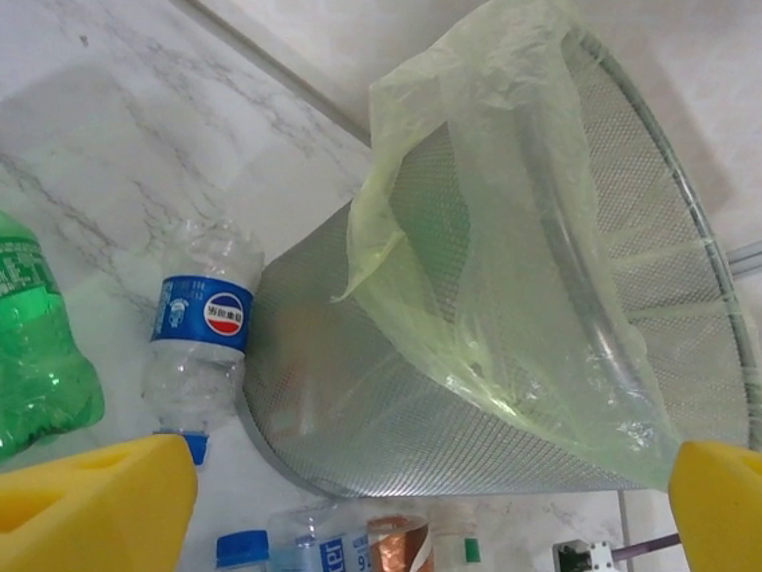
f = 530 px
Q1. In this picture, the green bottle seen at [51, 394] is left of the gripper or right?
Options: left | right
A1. left

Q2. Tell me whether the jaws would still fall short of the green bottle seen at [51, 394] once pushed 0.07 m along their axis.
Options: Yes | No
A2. Yes

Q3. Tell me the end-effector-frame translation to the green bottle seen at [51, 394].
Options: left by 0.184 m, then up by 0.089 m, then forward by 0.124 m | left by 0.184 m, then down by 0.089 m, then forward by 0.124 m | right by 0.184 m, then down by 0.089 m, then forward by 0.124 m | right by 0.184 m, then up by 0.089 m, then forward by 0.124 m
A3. left by 0.184 m, then down by 0.089 m, then forward by 0.124 m

